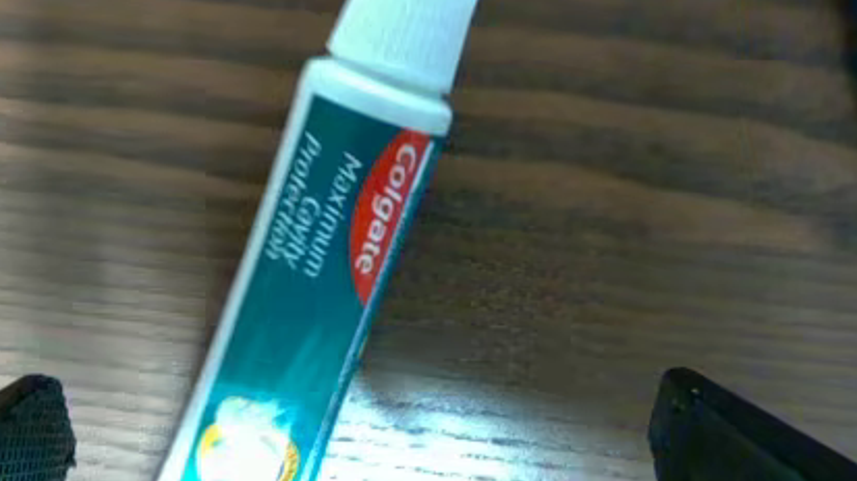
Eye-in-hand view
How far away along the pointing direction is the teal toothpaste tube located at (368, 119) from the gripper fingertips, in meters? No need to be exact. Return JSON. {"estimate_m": 0.01}
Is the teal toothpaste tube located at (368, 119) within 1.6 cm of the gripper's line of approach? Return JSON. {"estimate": false}
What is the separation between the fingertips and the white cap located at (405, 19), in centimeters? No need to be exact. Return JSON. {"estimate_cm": 5}
